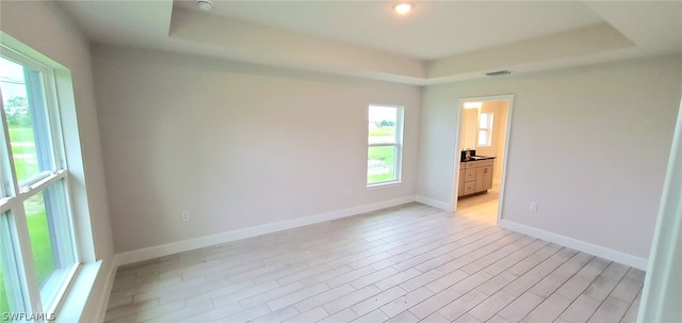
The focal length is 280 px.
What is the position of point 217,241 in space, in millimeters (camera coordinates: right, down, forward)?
(-1534, 996, 3506)

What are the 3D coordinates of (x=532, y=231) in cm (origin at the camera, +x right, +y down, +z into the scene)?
(266, 98, 391)

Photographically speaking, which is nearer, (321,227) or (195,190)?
(195,190)

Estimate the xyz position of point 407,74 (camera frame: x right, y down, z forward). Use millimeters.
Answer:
(971, -1274, 4102)

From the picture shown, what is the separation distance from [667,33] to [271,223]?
4.33 m

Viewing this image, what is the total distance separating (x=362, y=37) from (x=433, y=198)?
10.7ft

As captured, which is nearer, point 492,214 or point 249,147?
point 249,147

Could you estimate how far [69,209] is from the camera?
208 cm

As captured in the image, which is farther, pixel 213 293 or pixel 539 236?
pixel 539 236

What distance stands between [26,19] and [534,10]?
3438 millimetres

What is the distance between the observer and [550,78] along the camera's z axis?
11.7 feet

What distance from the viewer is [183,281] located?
8.83 ft

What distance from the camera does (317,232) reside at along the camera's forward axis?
391 cm

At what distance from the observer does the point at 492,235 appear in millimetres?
3922

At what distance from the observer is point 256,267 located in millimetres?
2990

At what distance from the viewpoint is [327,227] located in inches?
162

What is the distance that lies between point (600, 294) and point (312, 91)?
3814 millimetres

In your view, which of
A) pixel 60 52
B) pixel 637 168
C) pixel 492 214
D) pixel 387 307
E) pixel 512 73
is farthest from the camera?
pixel 492 214

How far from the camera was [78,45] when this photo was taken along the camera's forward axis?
2.24 metres

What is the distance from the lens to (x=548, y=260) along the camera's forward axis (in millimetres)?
3221

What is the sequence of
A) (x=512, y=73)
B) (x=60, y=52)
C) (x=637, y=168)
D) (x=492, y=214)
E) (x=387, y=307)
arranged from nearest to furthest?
(x=60, y=52)
(x=387, y=307)
(x=637, y=168)
(x=512, y=73)
(x=492, y=214)

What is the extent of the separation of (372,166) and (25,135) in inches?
160

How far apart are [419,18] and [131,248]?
3.77 m
